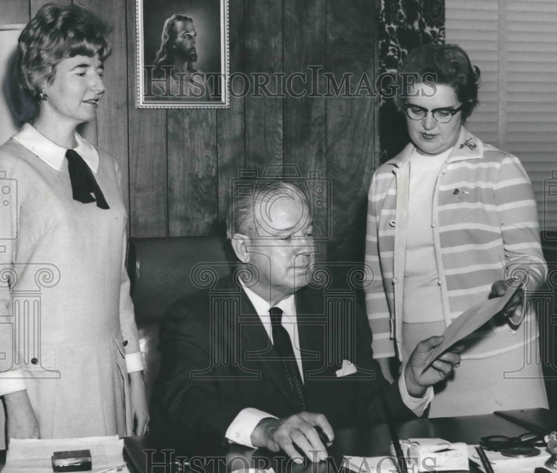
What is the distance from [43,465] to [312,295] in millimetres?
1609

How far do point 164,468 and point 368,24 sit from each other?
2421mm

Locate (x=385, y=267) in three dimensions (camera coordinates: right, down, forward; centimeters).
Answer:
(34, 10, 241)

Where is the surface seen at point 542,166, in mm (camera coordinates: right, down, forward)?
(1293, -341, 3695)

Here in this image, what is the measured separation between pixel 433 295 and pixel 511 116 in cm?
161

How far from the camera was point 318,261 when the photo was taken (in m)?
3.33

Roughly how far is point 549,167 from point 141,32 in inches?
80.6

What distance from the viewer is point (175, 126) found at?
3.18m

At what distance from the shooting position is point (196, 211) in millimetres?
3212

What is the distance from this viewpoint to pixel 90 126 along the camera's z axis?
2.95 metres

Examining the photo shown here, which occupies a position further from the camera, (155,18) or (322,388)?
(155,18)

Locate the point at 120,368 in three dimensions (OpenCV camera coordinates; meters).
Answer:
(-0.44, 0.36, 2.09)

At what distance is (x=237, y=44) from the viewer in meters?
3.20

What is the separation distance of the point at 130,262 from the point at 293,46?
1326 millimetres

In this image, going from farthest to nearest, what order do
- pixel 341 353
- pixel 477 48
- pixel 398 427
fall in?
1. pixel 477 48
2. pixel 341 353
3. pixel 398 427

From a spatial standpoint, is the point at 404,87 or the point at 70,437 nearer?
the point at 70,437

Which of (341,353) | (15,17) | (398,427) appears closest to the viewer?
(398,427)

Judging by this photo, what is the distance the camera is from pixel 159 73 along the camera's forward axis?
311cm

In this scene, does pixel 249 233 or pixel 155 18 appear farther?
pixel 155 18

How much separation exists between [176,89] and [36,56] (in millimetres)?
1177

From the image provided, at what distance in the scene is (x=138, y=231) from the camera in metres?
3.17

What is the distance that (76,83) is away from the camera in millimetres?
2024

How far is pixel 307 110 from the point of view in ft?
11.0
